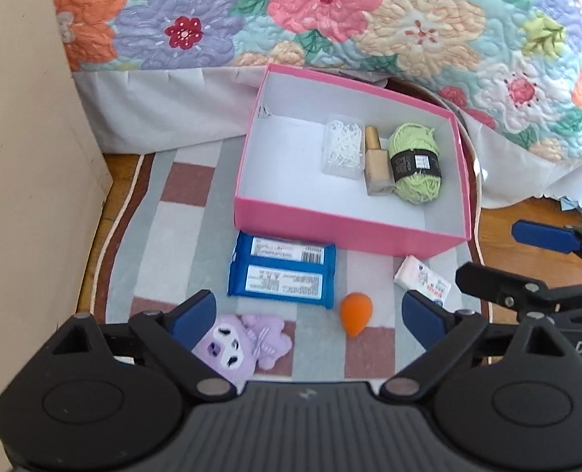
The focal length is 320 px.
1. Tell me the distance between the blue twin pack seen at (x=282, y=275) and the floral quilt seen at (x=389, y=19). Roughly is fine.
335 mm
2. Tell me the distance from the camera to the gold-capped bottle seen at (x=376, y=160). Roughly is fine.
445 mm
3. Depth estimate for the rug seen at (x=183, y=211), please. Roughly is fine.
411 mm
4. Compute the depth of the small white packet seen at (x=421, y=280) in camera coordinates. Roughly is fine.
404 mm
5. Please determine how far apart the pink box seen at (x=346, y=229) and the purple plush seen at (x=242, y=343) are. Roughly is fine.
168 mm
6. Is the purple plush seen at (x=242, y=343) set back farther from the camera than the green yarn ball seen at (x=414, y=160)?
no
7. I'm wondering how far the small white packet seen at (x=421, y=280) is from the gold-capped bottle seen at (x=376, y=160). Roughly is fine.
182 mm
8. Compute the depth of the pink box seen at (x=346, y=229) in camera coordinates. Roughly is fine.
357 mm
